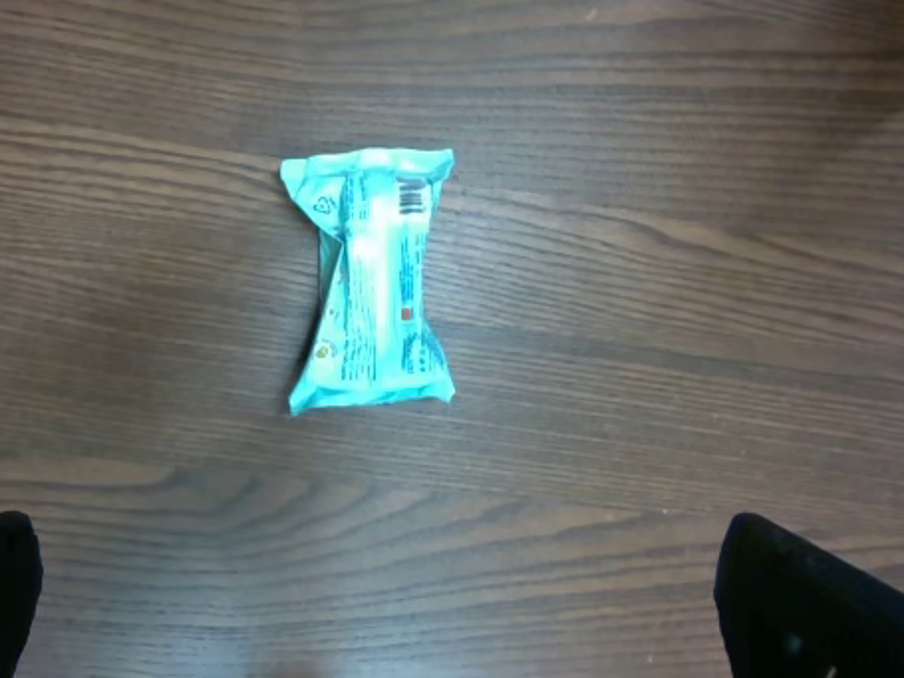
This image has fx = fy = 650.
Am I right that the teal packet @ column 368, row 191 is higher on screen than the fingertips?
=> Yes.
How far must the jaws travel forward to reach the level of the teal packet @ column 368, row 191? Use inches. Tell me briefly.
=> That'd be 9.0 inches.
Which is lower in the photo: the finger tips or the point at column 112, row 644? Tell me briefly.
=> The point at column 112, row 644 is lower in the photo.
